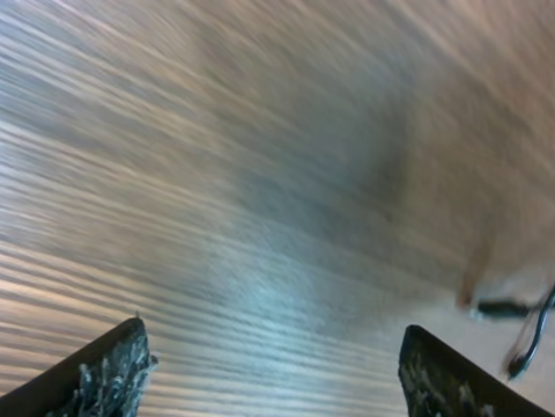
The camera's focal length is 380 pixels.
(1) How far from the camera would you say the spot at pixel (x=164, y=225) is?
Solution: 12.8 cm
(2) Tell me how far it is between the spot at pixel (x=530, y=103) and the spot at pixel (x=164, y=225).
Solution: 14.5 cm
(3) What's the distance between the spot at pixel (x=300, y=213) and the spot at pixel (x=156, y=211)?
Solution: 5.1 cm
